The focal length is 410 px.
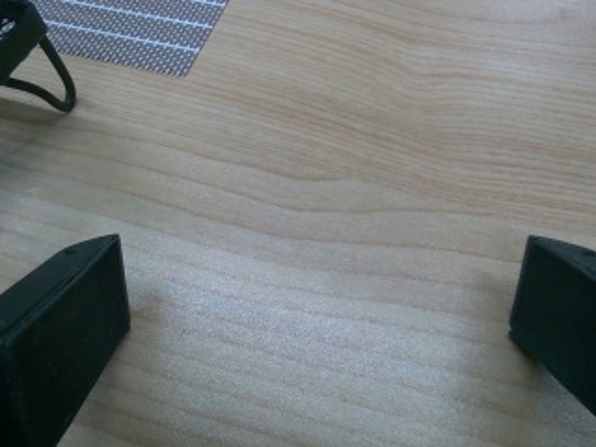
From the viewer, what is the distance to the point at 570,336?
72mm

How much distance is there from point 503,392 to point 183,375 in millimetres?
72

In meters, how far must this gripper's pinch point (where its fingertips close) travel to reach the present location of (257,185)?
0.023

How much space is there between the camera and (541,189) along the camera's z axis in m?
0.116

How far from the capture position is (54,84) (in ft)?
0.425

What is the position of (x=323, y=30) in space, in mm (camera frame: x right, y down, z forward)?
(9, -68, 143)

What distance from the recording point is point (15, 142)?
0.389 ft

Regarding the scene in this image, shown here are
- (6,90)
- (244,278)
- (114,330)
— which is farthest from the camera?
(6,90)

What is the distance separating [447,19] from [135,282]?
13.8 centimetres

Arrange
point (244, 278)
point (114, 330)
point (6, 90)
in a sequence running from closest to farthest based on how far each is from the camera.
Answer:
point (114, 330)
point (244, 278)
point (6, 90)

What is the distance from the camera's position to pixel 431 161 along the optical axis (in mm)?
119

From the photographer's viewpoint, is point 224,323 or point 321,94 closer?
point 224,323

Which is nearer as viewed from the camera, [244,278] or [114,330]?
[114,330]

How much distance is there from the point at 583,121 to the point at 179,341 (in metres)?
0.134

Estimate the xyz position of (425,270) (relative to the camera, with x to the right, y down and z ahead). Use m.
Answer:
(0.032, 0.012, 0.104)

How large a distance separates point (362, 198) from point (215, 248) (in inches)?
1.66

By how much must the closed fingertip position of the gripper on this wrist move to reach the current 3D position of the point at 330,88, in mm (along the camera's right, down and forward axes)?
(6, -50, 18)

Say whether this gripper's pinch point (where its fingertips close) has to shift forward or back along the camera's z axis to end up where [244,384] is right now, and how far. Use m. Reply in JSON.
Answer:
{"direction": "back", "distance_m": 0.022}

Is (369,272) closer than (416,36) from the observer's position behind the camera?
Yes

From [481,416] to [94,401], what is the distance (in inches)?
3.36

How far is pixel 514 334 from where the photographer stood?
0.095 metres

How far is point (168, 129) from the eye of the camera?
12.2cm

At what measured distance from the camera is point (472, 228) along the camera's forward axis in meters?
0.110

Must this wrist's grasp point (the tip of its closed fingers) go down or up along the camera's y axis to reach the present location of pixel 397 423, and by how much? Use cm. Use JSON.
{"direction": "down", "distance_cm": 3.7}

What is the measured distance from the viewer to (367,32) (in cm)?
14.3

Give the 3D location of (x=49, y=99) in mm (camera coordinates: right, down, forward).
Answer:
(-73, -36, 115)
